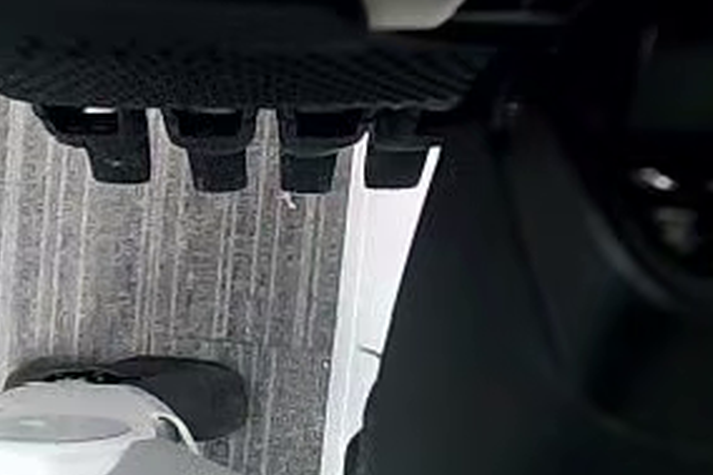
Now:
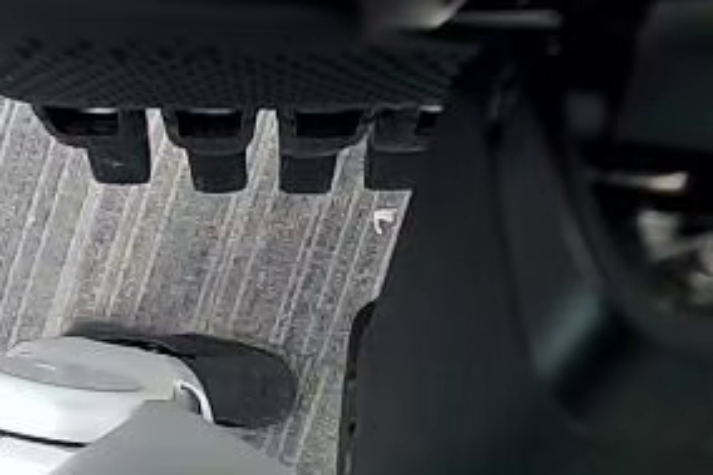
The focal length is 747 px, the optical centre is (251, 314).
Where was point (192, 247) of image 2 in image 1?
[116, 263]
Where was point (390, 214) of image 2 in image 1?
hidden
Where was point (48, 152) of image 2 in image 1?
out of view
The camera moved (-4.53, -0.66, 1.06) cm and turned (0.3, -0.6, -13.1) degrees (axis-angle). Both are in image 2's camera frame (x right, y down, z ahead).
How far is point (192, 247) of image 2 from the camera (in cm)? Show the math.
Same point in image 1: (116, 263)
Lens distortion: small
Corrected for the turn = (116, 263) rotated by (-0.3, 0.6, 13.1) degrees = (139, 239)
Parallax in x = 139 - 192 = -53 px
Pixels from centre = 139 - 251 = -112 px
Depth = (focal length * move right - pixels from centre * move ahead) / parallax = (747 * (-4.53) - (-112) * 1.06) / (-53) = (-3383.91 - (-118.72)) / (-53) = -3265.19 / (-53) = 61.6 cm
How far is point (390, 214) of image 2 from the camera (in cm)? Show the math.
Same point in image 1: hidden, so can't triangulate
Depth ≈ 60.4 cm
